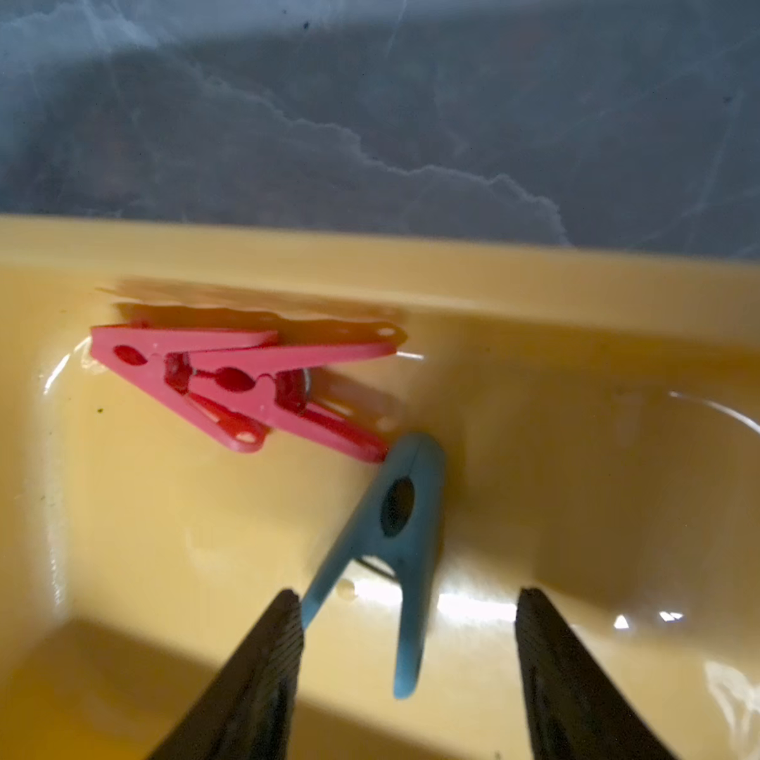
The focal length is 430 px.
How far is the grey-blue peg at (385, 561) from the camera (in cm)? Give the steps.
Actual span ≈ 2.5 cm
Opposite edges: (328, 552), (435, 570)
Apparent span = sqrt((435 - 328)^2 + (570 - 552)^2) = 109 px
Depth = focal length * actual span / apparent span = 430 * 2.5 / 109 = 9.9 cm
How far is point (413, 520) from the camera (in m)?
0.097
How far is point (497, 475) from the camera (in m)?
0.103
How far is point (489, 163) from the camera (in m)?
0.099
